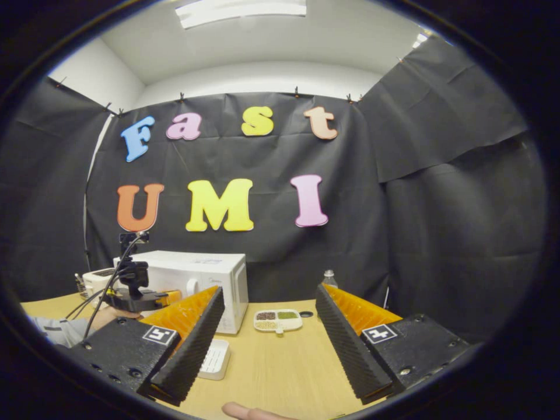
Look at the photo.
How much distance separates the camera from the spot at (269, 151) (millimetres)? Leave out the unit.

1003

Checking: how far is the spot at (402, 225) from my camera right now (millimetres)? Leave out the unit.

759

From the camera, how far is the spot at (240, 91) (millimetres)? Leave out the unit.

1129

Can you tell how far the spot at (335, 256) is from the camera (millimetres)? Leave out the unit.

907

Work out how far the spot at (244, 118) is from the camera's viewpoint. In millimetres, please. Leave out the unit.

1023

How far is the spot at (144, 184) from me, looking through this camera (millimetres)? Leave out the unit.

851

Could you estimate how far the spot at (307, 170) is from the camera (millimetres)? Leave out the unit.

988

